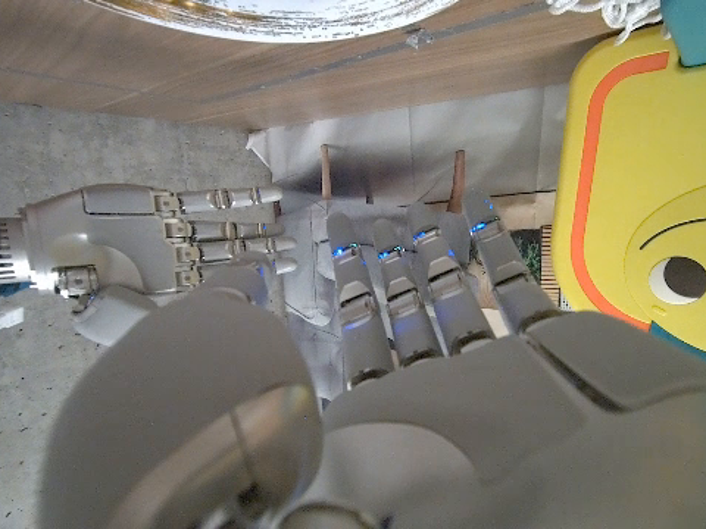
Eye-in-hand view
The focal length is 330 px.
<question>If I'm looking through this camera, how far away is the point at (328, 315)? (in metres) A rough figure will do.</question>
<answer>0.87 meters</answer>
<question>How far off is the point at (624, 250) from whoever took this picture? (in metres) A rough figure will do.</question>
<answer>0.31 meters</answer>
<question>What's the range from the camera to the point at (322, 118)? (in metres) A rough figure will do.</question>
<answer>0.71 meters</answer>
